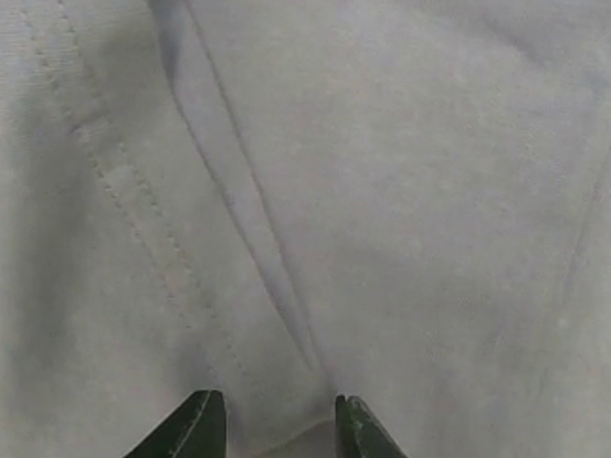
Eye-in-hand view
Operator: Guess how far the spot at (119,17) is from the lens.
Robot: 0.147 meters.
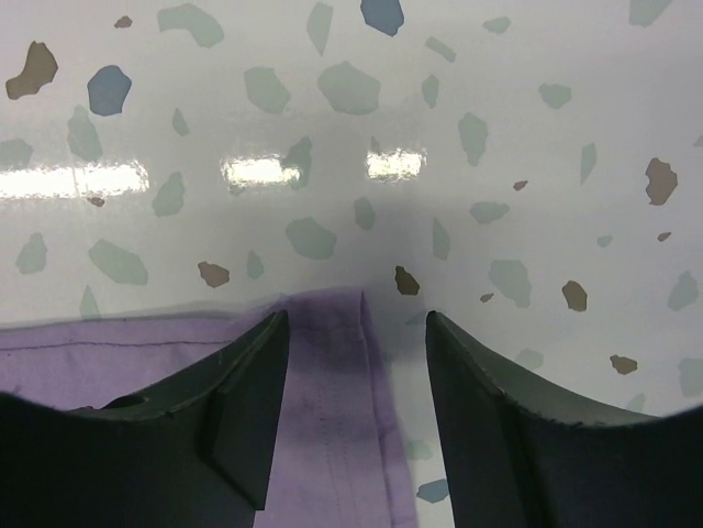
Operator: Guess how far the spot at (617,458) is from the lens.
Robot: 0.045 meters.
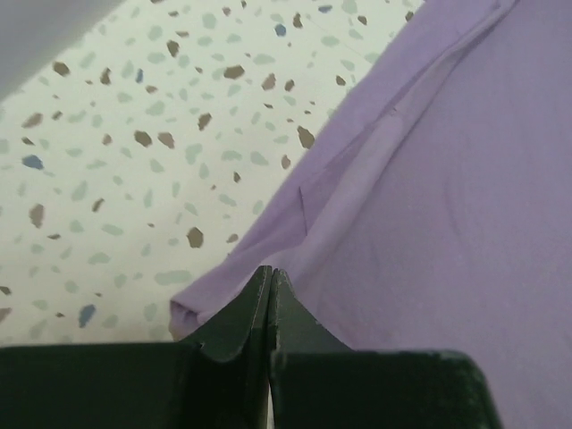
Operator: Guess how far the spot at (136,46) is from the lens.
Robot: 0.359 meters.
